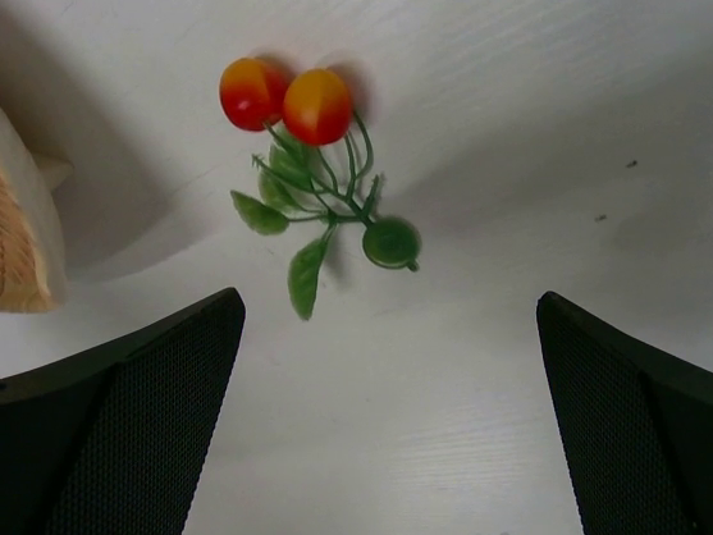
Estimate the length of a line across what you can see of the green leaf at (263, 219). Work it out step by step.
Physical size ≈ 2.1 cm
Opposite edges: (233, 203), (283, 230)
Size in pixels = √((283 − 233)² + (230 − 203)²) = 57 px
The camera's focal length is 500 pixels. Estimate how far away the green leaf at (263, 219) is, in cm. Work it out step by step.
Depth = focal length × physical size ÷ size in pixels = 500 × 2.1 ÷ 57 = 18.4 cm
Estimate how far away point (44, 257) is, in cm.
18.2
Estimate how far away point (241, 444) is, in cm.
35.2
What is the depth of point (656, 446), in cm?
7.9
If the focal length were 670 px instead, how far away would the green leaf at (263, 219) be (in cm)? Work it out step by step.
Depth = focal length × physical size ÷ size in pixels = 670 × 2.1 ÷ 57 = 24.7 cm
